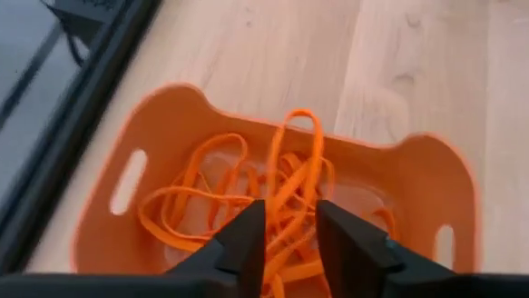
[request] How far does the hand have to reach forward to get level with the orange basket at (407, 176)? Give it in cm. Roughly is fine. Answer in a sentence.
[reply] In the gripper's forward direction, the gap from the tips to the orange basket measures 4cm.
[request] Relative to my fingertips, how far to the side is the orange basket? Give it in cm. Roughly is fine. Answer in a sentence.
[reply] To be in line with the orange basket, the fingertips should slide 6cm to the right.
